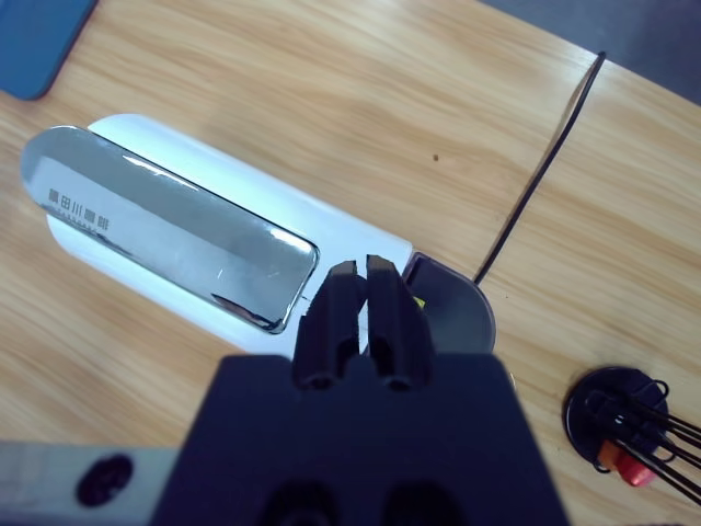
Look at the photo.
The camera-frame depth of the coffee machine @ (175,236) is 16.4 cm.
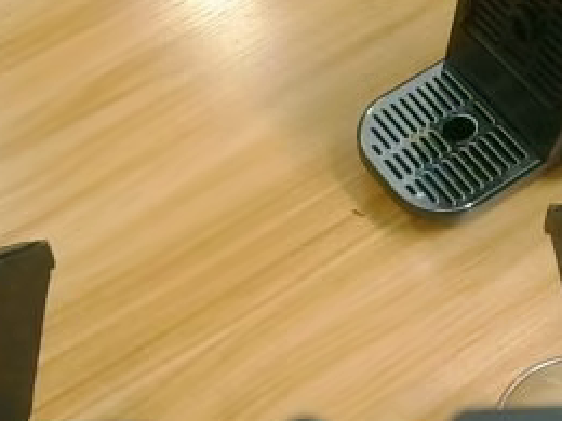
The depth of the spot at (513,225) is 35.0 cm.
